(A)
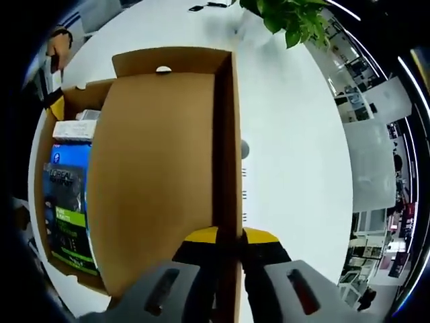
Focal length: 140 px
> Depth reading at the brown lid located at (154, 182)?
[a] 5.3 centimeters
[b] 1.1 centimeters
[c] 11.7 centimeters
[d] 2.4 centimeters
[c]
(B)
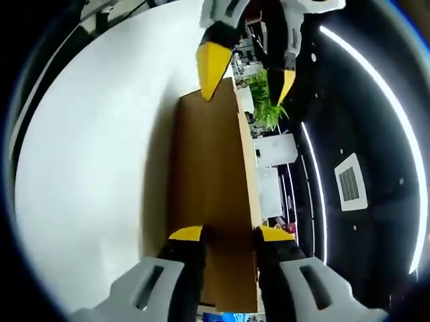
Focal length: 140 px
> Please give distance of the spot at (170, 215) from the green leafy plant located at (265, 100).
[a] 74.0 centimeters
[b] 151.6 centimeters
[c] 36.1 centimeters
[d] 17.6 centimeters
[a]
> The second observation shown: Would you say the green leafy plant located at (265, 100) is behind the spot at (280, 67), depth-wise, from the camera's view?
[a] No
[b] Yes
[b]
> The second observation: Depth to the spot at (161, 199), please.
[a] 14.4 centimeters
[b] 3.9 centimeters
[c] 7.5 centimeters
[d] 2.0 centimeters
[a]
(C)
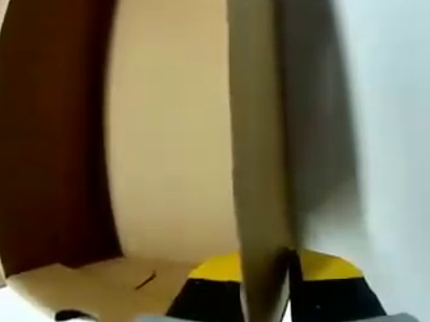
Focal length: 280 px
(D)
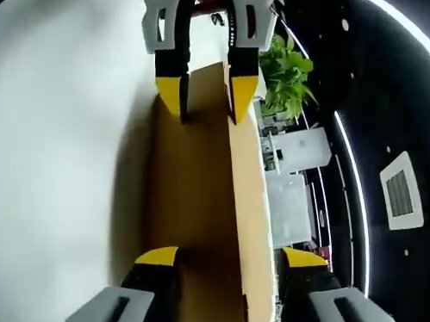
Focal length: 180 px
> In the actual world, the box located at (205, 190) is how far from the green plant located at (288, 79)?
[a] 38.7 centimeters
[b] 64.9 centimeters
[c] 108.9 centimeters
[b]
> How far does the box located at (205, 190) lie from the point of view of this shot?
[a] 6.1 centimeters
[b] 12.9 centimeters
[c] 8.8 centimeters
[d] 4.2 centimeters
[b]
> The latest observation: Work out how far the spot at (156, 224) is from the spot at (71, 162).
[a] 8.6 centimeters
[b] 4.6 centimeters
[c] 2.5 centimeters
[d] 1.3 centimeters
[a]
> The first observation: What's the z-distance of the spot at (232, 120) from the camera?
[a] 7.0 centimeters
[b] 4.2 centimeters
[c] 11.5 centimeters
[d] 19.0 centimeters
[c]
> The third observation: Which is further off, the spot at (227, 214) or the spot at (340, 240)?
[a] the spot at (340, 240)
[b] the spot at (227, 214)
[b]
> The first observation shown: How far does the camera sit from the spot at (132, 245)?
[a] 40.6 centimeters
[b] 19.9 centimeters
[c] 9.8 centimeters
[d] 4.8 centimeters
[c]
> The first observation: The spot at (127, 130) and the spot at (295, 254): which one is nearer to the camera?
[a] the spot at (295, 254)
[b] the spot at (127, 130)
[b]
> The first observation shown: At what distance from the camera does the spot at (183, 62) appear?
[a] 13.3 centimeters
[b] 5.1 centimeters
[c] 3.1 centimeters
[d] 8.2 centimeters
[a]
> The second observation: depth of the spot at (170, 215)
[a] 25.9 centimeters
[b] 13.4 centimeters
[b]
